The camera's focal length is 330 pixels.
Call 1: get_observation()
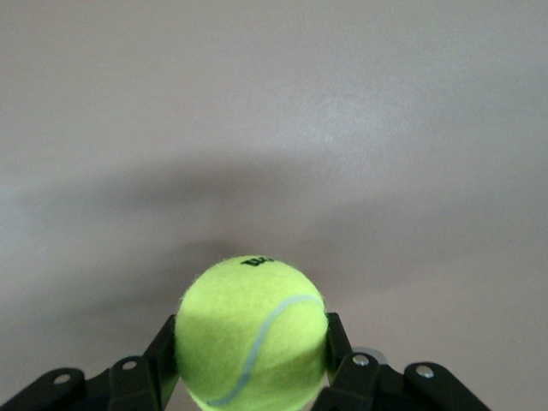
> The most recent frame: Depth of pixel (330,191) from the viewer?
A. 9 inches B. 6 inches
A
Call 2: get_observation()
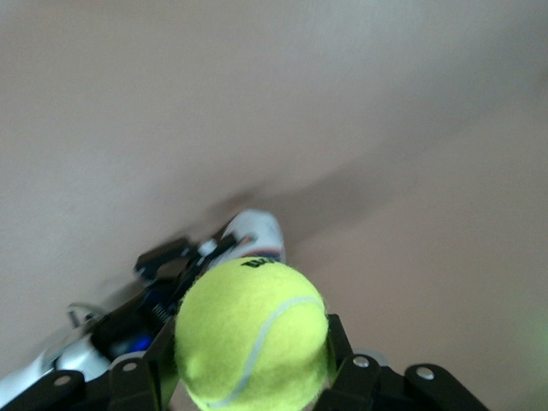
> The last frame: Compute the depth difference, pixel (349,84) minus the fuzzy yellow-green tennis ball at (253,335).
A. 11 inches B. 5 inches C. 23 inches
A
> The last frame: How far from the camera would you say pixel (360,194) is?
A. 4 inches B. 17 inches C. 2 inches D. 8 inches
B
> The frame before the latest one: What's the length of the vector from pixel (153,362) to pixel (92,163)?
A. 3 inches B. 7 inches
B
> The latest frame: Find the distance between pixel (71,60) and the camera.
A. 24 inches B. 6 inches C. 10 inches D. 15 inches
D
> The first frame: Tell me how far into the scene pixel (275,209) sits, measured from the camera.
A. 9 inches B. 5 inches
A
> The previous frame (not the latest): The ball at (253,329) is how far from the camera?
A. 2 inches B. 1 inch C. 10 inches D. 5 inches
D
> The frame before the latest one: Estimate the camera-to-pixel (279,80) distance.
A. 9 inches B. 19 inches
A
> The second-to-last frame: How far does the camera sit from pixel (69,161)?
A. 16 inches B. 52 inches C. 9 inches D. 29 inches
C
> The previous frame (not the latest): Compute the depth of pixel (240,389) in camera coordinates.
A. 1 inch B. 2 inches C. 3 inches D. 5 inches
D
